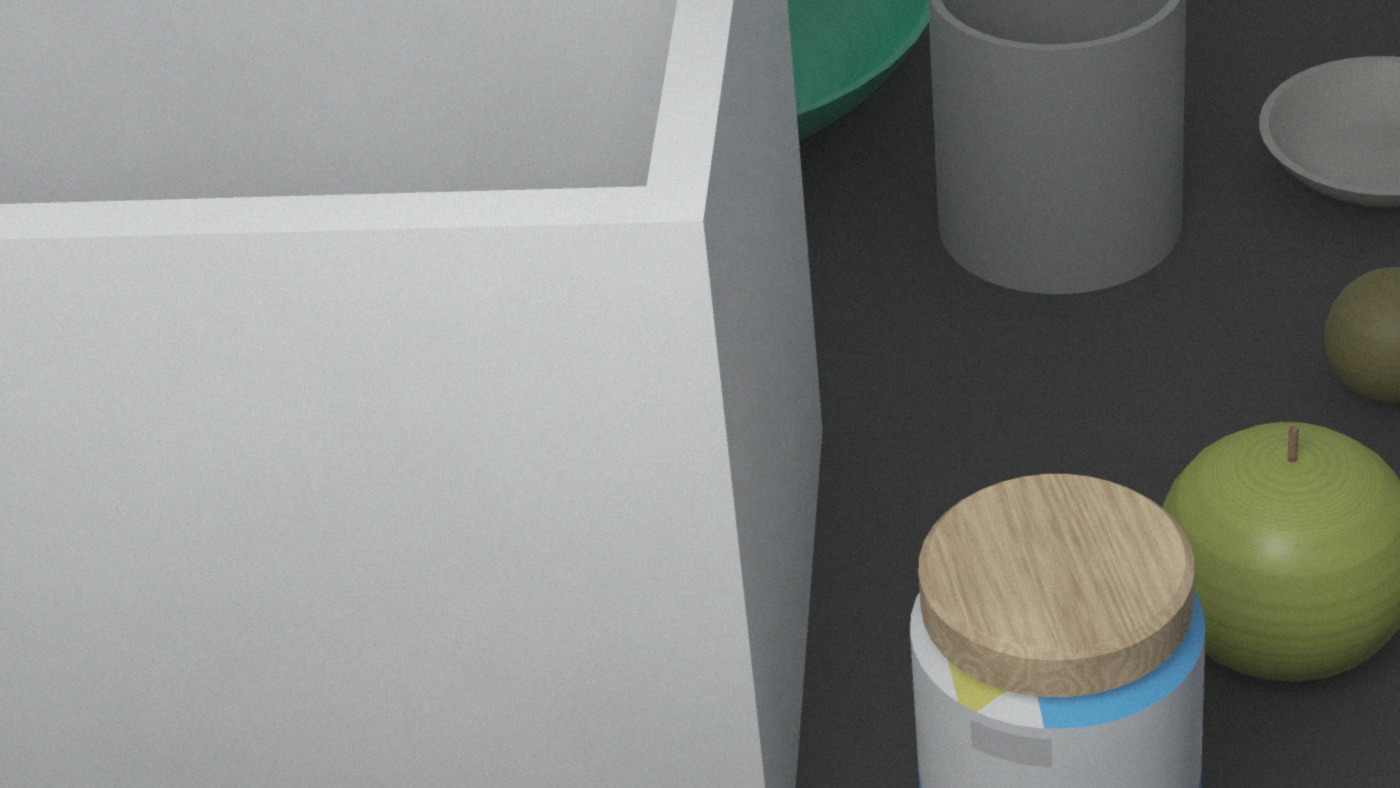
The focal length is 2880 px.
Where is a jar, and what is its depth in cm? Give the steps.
Pixel: (1058, 641)
Edges: (910, 631), (1204, 631)
Size in the image = 1204 − 910 = 294 px
True size ≈ 6.5 cm
Distance from the camera = focal length × true size / size in the image = 2880 × 6.5 / 294 = 63.7 cm
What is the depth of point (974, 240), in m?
0.901
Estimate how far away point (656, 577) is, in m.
0.627
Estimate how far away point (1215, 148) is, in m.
0.952
